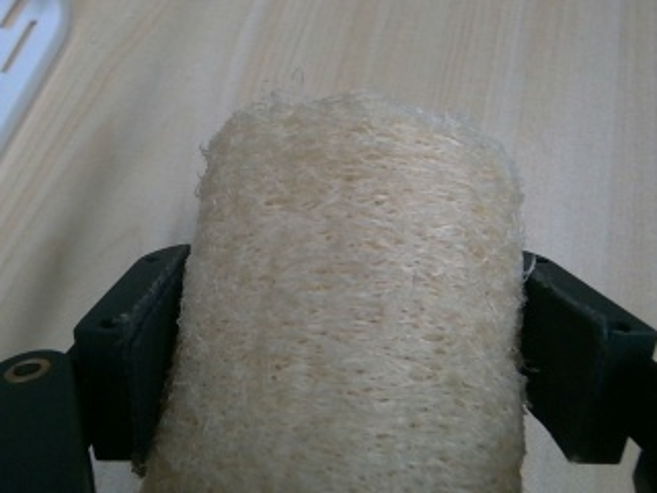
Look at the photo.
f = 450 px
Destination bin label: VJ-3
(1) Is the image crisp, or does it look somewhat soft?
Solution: The image looks somewhat soft, with dim and muted lighting.
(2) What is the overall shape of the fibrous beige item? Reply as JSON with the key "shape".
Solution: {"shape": "cylindrical"}
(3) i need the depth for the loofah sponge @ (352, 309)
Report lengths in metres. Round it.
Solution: 0.06
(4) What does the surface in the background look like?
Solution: It is a light surface with a wood-grain pattern.
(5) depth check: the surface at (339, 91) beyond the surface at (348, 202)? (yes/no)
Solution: Yes.
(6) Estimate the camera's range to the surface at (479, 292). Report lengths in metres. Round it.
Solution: 0.07
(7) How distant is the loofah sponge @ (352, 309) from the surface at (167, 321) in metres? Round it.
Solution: 0.03
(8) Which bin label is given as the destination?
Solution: The destination bin label is VJ-3.
